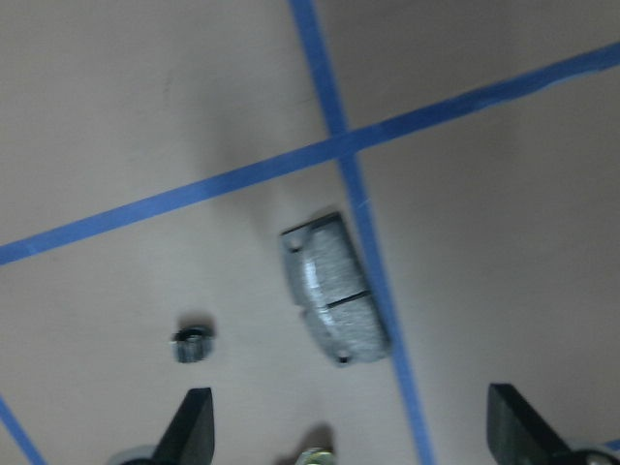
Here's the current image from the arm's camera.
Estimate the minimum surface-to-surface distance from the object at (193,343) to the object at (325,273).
5.2 centimeters
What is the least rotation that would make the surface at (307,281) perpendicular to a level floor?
75 degrees
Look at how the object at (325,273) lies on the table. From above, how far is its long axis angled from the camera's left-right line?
68 degrees
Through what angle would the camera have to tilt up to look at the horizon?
70 degrees
